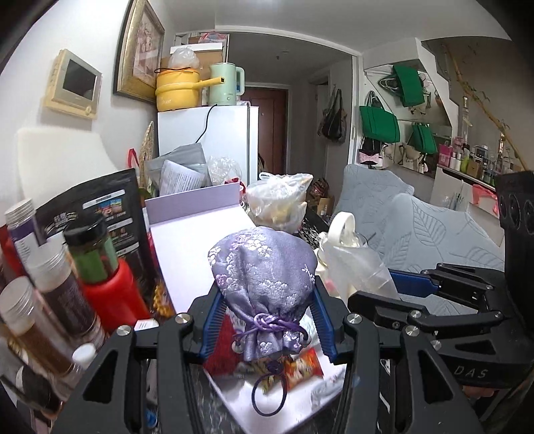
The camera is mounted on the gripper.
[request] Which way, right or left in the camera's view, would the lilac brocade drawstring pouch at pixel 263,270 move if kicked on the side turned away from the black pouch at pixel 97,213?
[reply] Left.
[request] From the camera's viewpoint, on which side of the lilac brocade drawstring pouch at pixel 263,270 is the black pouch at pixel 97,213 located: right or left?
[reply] Left.
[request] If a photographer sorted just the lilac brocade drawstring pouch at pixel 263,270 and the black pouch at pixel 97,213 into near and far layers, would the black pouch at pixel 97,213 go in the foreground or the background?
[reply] The background.
